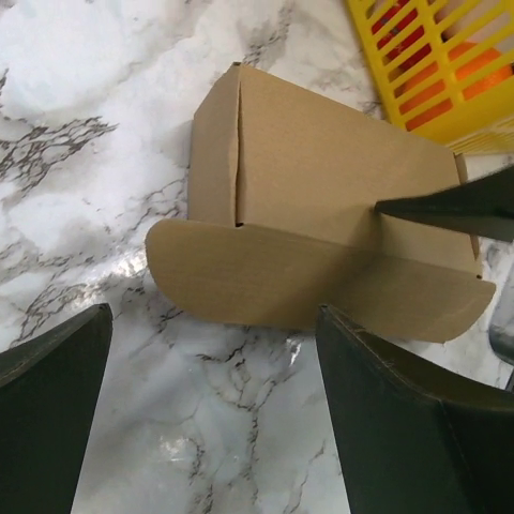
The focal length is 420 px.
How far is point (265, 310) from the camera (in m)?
0.208
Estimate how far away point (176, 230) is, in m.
0.174
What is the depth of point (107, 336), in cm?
14.6
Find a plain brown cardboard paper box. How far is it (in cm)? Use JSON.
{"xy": [283, 236], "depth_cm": 19.3}
